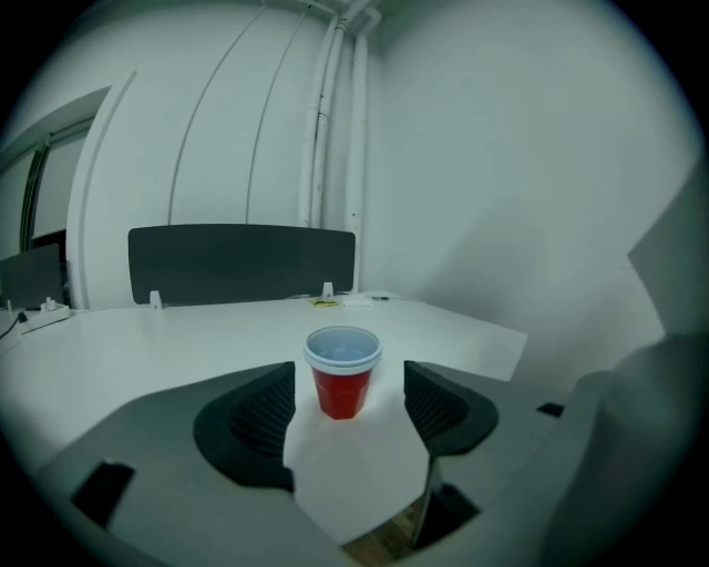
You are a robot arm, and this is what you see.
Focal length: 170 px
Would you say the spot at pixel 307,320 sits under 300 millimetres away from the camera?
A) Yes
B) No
B

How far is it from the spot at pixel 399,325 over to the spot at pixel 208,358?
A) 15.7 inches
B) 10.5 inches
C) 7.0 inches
A

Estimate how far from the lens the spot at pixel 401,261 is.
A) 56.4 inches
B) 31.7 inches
B

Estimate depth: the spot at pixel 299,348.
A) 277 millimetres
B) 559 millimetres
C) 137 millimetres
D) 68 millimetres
A

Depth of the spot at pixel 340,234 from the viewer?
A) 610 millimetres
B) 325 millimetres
A

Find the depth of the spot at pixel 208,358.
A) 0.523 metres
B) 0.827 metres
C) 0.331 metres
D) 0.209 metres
D

